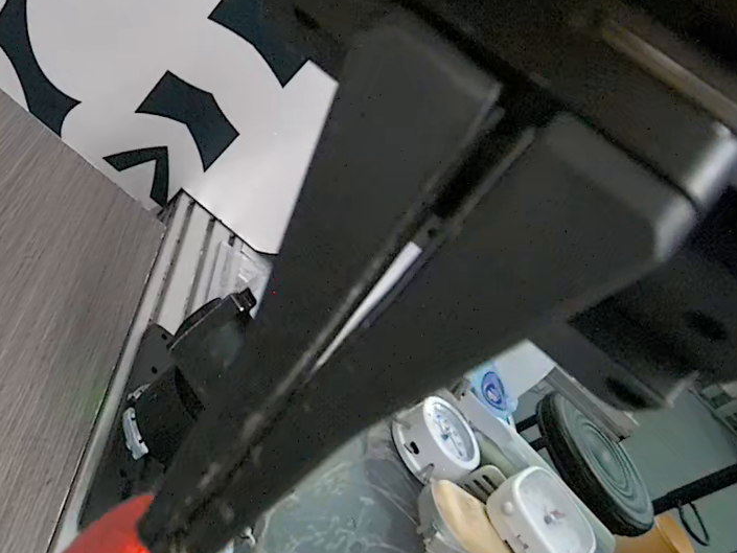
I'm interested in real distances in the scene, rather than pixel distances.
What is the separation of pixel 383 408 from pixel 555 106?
0.133 ft

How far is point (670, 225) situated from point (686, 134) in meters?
0.010

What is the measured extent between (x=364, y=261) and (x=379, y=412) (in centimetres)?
1.8

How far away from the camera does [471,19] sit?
0.308 feet

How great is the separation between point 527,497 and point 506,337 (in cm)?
68.8

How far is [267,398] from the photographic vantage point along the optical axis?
0.095 meters

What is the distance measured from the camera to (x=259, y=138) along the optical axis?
72.5 cm

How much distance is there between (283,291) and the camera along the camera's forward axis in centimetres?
9.5

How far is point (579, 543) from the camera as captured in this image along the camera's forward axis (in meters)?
0.751

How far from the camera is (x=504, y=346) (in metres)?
0.094

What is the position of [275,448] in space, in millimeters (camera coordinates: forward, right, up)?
(96, -13, -22)

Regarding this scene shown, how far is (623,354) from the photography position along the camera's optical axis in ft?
0.452

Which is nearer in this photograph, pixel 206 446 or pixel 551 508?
pixel 206 446

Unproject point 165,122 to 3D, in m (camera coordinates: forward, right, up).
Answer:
(0.710, -0.212, 0.153)

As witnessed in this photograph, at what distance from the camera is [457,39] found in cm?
9.5

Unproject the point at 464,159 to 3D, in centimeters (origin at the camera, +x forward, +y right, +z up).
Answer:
(9.6, 1.1, 1.4)

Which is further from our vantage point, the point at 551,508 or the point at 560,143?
the point at 551,508

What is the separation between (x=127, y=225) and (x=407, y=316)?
0.597m

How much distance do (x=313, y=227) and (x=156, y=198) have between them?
703 mm

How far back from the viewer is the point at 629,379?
14.0 centimetres
